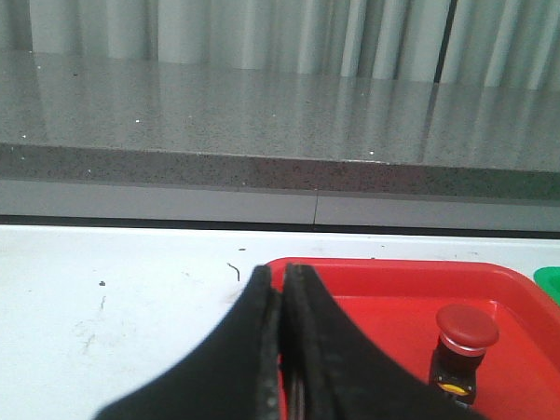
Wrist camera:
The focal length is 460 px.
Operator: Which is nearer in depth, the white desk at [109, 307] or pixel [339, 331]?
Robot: pixel [339, 331]
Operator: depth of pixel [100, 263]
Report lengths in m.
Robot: About 0.467 m.
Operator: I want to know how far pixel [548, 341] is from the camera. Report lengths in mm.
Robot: Looks like 384 mm.
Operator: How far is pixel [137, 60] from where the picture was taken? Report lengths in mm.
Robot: Somewhere near 1061 mm.
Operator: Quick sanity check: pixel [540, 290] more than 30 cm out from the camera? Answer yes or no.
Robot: yes
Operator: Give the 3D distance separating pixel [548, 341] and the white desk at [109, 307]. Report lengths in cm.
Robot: Around 37.3 cm.
